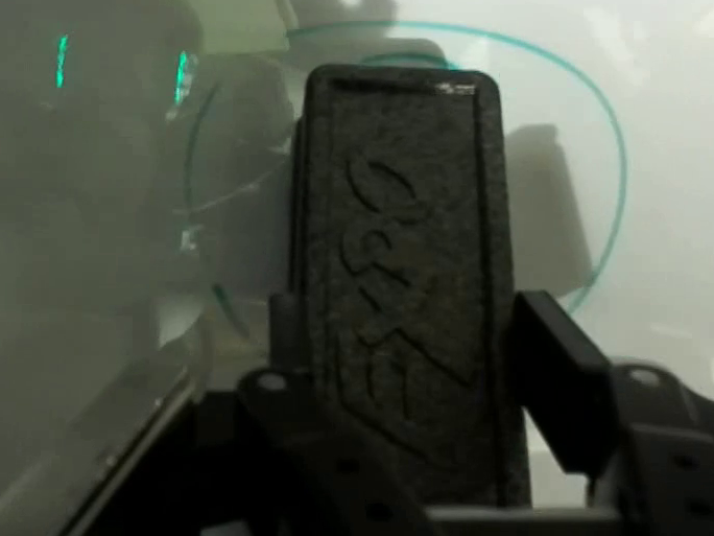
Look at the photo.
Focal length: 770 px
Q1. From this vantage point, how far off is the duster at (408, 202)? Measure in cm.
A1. 18.7 cm

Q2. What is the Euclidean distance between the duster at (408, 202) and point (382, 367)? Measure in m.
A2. 0.043 m

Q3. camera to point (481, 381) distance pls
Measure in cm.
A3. 17.1 cm

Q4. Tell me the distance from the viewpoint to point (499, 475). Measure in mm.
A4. 163 mm

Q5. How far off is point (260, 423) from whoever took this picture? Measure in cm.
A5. 11.0 cm

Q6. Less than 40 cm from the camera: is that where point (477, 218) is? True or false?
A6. true

